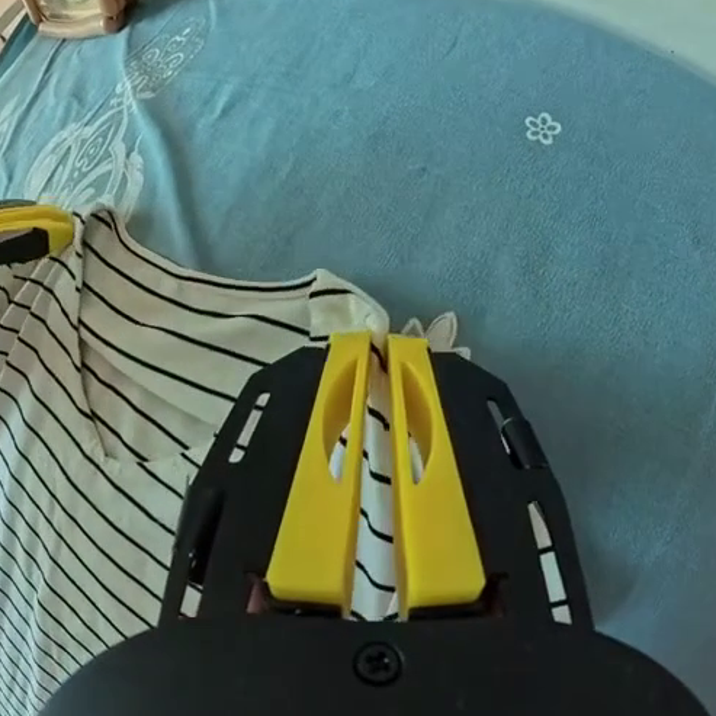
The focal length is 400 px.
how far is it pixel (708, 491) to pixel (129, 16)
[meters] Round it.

0.98

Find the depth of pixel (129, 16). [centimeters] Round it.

49

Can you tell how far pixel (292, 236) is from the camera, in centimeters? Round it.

31

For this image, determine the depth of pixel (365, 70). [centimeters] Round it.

33

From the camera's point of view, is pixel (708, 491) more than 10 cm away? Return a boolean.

true

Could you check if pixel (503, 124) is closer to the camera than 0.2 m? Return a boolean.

false

